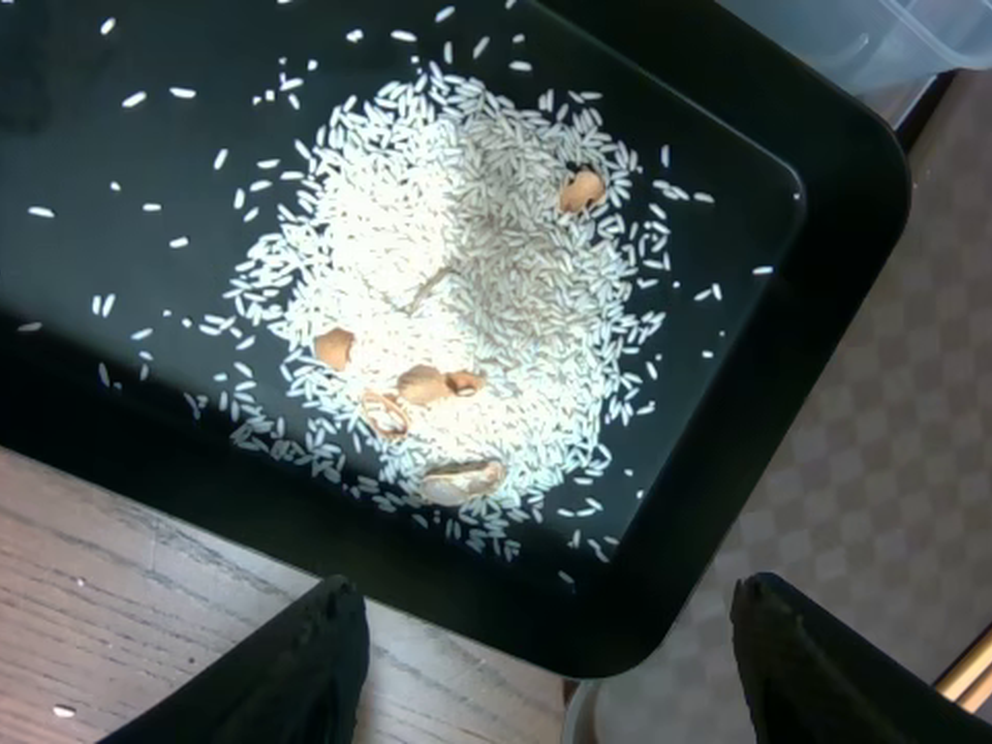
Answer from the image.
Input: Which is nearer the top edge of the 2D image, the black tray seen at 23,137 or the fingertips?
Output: The black tray seen at 23,137
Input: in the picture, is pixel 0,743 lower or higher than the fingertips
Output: Lower
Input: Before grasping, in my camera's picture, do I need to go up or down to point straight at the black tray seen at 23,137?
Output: Up
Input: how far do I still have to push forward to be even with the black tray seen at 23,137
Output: 128 millimeters
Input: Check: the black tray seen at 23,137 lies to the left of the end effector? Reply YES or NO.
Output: YES
